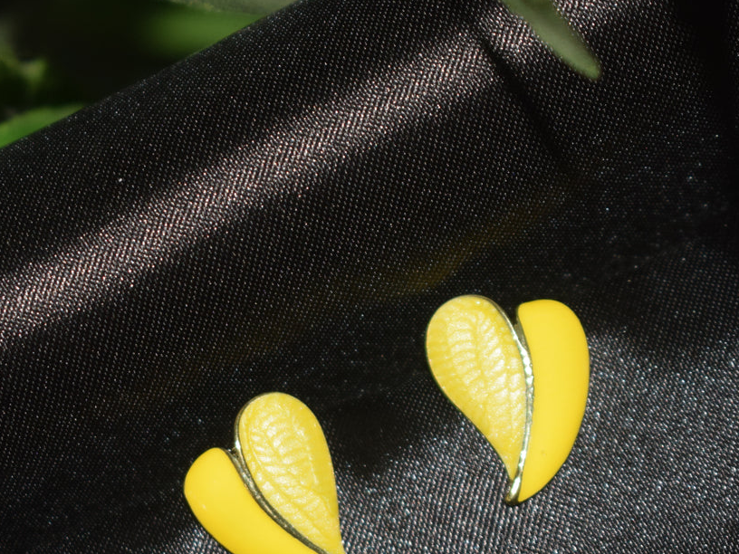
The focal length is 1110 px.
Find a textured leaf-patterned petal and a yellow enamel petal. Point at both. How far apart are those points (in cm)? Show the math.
Textured leaf-patterned petal: at (481, 371), depth ≈ 12.3 cm
Yellow enamel petal: at (554, 388), depth ≈ 12.4 cm
Offset in the image plane ≈ 0.9 cm
Depth offset = 12.4 − 12.3 = 0.1 cm
Straight-line distance = √(offset in the image plane² + depth offset²) = √(0.9² + 0.1²) = 0.9 cm
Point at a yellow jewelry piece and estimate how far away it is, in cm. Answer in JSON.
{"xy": [513, 380], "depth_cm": 12.3}
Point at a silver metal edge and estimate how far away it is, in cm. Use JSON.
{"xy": [531, 403], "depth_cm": 12.3}
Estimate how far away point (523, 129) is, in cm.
11.8
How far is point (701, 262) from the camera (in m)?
0.126
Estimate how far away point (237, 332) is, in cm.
12.0
